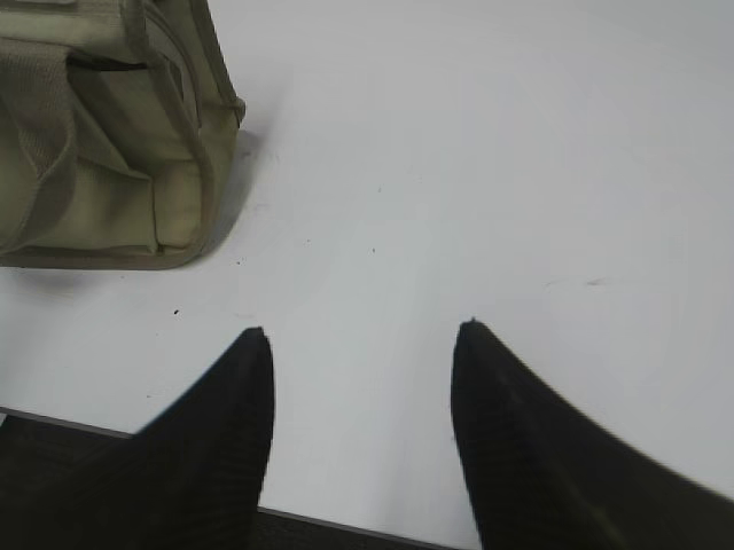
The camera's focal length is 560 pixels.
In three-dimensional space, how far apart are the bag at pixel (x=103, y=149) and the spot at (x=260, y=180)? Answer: Best guess: 13.2 centimeters.
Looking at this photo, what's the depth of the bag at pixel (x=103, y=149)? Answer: The camera is 34.2 centimeters from the bag at pixel (x=103, y=149).
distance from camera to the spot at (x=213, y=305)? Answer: Estimated at 38.5 centimeters.
